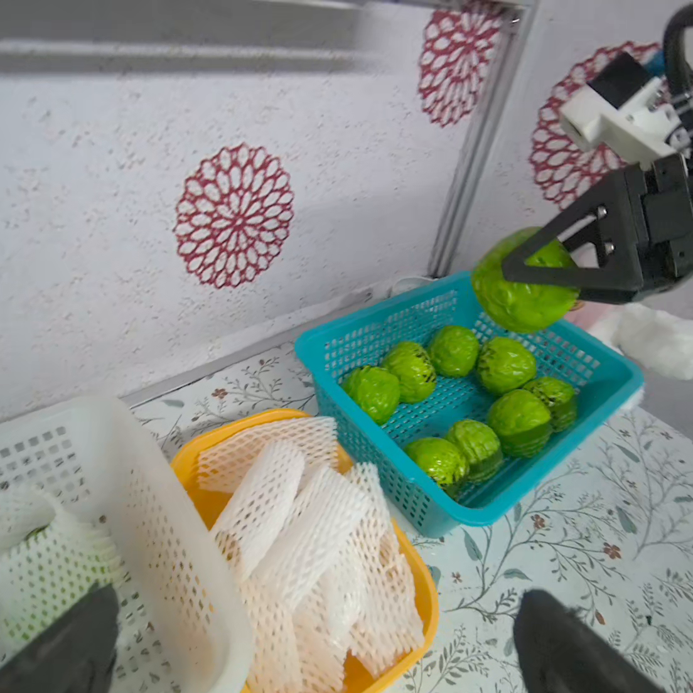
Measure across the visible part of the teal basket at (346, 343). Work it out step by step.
Physical span ≈ 26.7 cm
Edge pixels: (392, 297), (549, 473)
Span in the image = sqrt((549 - 392)^2 + (473 - 297)^2) = 236 px
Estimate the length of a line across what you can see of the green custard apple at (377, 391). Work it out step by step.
Physical span ≈ 6.5 cm
Edge pixels: (355, 369), (395, 409)
Span in the image = sqrt((395 - 355)^2 + (409 - 369)^2) = 57 px
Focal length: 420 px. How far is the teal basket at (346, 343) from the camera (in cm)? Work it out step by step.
Depth = focal length * physical span / span in the image = 420 * 26.7 / 236 = 47.5 cm
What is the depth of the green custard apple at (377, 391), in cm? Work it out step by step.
Depth = focal length * physical span / span in the image = 420 * 6.5 / 57 = 47.9 cm
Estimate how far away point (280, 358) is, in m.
0.588
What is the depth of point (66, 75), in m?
0.337
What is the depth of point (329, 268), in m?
0.653
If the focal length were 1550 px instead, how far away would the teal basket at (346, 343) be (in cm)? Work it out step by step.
Depth = focal length * physical span / span in the image = 1550 * 26.7 / 236 = 175.4 cm
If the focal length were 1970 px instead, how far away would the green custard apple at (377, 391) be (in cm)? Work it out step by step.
Depth = focal length * physical span / span in the image = 1970 * 6.5 / 57 = 224.6 cm
